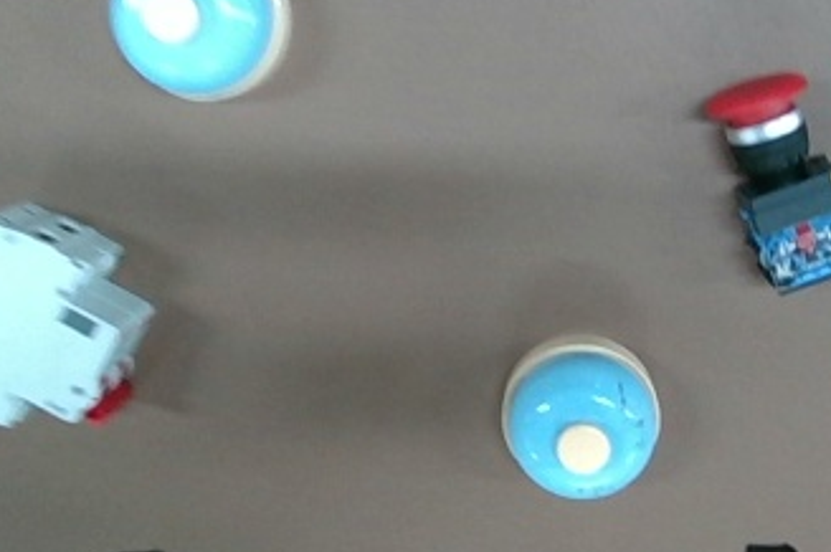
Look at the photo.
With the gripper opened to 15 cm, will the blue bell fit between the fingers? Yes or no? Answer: yes
